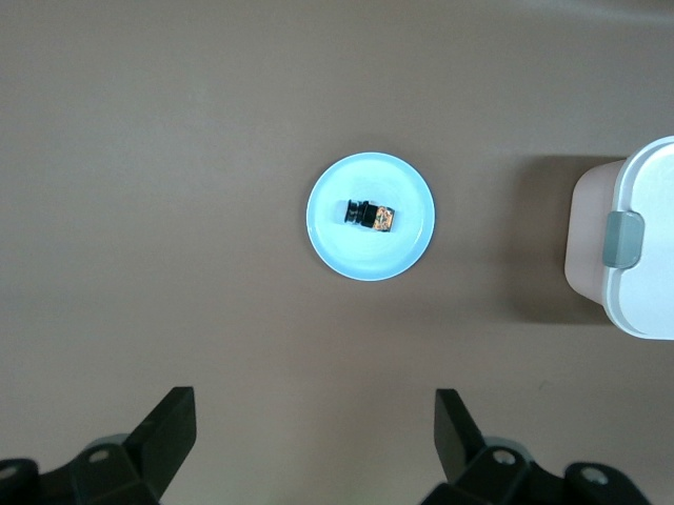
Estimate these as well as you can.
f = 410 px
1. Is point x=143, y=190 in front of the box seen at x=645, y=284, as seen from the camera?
no
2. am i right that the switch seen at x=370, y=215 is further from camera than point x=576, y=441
no
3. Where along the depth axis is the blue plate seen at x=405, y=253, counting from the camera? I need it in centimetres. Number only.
60.9
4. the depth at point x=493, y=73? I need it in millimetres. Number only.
585
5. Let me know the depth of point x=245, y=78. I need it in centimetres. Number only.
57.9
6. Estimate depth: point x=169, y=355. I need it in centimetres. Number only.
63.5
